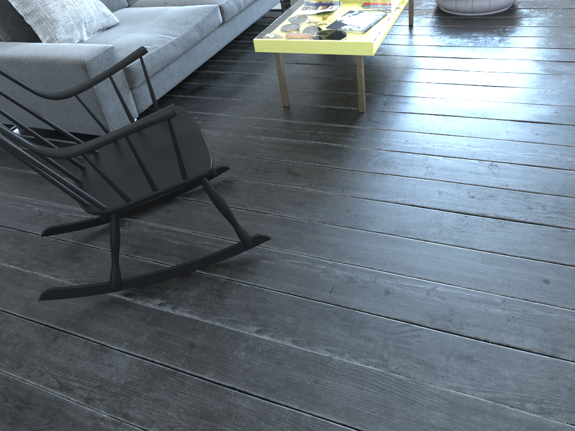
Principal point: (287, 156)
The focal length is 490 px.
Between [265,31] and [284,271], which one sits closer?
[284,271]

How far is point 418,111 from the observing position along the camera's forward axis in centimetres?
243

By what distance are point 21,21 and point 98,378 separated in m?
2.13

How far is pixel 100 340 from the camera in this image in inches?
60.1

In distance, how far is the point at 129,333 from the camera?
1532 millimetres

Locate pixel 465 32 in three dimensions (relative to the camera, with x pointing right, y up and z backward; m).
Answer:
(1.15, 0.80, -3.19)

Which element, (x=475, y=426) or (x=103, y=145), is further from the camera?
(x=103, y=145)

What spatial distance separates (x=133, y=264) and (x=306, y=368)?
0.77m

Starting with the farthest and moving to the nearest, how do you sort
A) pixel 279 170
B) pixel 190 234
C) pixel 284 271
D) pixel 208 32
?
1. pixel 208 32
2. pixel 279 170
3. pixel 190 234
4. pixel 284 271

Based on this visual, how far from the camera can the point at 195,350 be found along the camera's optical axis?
1.45 metres

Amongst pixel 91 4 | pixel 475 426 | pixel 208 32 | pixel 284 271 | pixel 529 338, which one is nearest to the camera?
pixel 475 426

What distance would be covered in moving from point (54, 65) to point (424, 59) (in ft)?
6.58

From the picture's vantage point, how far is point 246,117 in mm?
2612

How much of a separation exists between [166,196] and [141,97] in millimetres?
775

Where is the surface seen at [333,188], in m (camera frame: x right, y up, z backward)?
(0.19, -0.13, -2.01)

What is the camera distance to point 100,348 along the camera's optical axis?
1.50 metres

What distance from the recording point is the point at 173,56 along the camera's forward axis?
277cm

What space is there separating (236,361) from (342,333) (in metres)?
0.31

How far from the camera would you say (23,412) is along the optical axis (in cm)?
136

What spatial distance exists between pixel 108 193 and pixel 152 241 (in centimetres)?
37

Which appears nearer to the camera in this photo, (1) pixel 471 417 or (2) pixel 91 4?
(1) pixel 471 417

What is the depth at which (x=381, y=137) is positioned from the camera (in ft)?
7.48

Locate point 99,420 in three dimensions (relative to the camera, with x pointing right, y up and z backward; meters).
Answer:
(-0.50, -0.70, -1.31)
